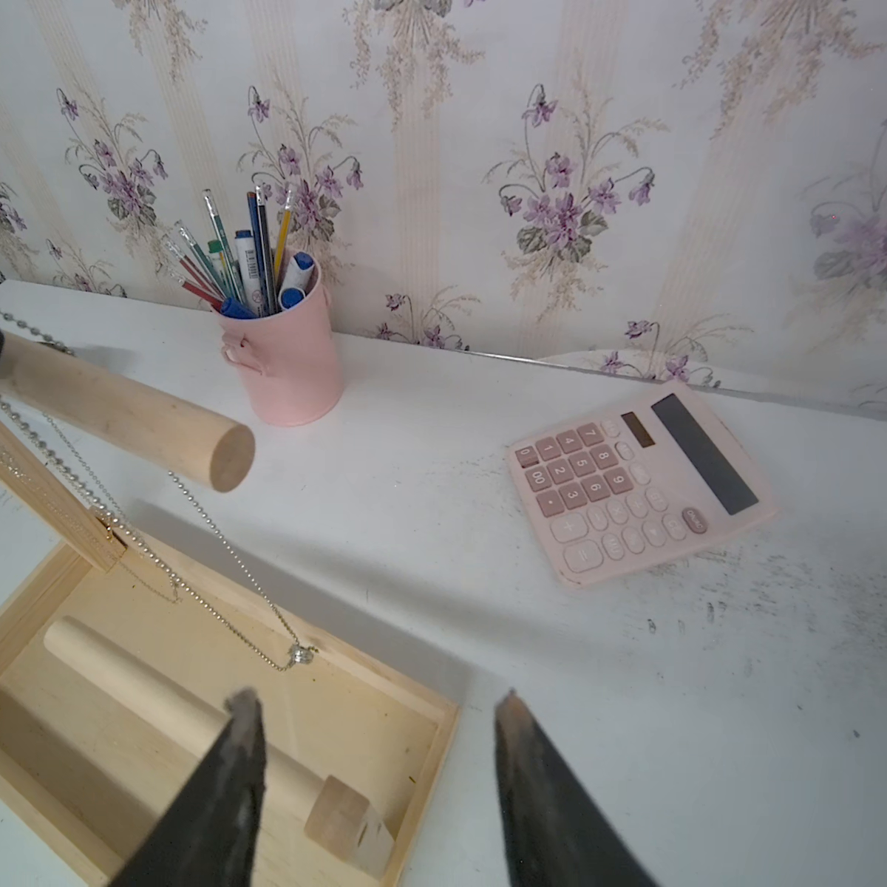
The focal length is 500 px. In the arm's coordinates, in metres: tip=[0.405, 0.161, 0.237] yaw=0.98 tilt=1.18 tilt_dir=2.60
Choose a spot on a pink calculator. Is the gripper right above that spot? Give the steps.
Pink calculator: pixel (640, 485)
Going straight down, the gripper lands at: (417, 833)
Error right in the picture ≈ 0.168 m
Error up in the picture ≈ 0.189 m
Picture right, in the arm's axes = (cos(yaw), sin(yaw)) = (cos(0.98), sin(0.98)) = (0.557, 0.830)
Picture up, in the arm's axes = (-sin(yaw), cos(yaw)) = (-0.830, 0.557)
Move = error right × picture right + error up × picture up = 0.168 × (0.557, 0.830) + 0.189 × (-0.830, 0.557) = (-0.063, 0.245) m
Target = tip + move = (0.405, 0.161) + (-0.063, 0.245) = (0.342, 0.406) m
Distance to move = √((-0.063)² + 0.245²) = 0.253 m
Lined up (within 0.02 m)? 0.253 ≥ 0.02, so no
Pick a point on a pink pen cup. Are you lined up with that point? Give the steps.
Pink pen cup: pixel (280, 349)
Going straight down, the gripper lands at: (417, 833)
Error right in the picture ≈ -0.091 m
Error up in the picture ≈ 0.282 m
Picture right, in the arm's axes = (cos(yaw), sin(yaw)) = (cos(0.98), sin(0.98)) = (0.557, 0.830)
Picture up, in the arm's axes = (-sin(yaw), cos(yaw)) = (-0.830, 0.557)
Move = error right × picture right + error up × picture up = -0.091 × (0.557, 0.830) + 0.282 × (-0.830, 0.557) = (-0.285, 0.082) m
Target = tip + move = (0.405, 0.161) + (-0.285, 0.082) = (0.120, 0.243) m
Distance to move = √((-0.285)² + 0.082²) = 0.297 m
Lined up (within 0.02 m)? 0.297 ≥ 0.02, so no
